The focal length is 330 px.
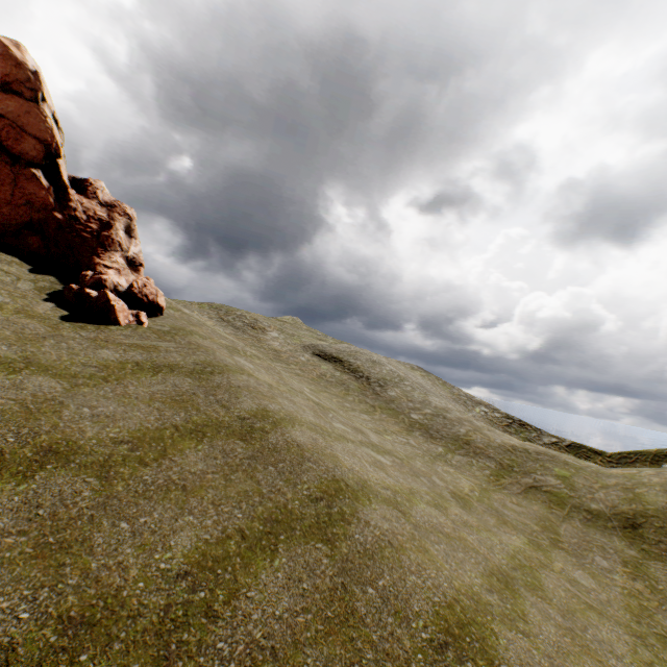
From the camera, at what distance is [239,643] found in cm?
450

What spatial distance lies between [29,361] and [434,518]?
11.5 m

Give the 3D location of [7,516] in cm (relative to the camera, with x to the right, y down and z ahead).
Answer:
(-482, 271, 493)

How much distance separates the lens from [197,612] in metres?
4.68

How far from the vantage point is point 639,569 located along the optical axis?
1311 cm

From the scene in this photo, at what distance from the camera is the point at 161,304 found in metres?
13.9

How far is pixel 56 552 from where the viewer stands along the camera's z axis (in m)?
4.75

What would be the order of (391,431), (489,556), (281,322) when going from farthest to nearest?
1. (281,322)
2. (391,431)
3. (489,556)

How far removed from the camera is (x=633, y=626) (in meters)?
9.78

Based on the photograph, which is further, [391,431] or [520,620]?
[391,431]

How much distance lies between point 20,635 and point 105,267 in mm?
13629

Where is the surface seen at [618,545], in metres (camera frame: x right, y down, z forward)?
(12.59, 9.37, 14.73)

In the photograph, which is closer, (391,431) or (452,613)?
(452,613)

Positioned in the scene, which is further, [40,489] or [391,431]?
[391,431]

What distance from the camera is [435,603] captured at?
597cm

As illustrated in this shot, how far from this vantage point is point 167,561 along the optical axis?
5.16 meters

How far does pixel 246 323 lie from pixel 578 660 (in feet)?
123

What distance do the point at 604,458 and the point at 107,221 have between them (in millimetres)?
51003

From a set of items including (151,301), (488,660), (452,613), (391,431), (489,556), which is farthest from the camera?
(391,431)

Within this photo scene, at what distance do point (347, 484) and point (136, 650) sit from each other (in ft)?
16.5

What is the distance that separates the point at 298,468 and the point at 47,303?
34.0 ft

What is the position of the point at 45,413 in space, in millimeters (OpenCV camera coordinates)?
(-5910, 1635, 6840)

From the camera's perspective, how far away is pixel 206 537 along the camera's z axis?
5727 mm
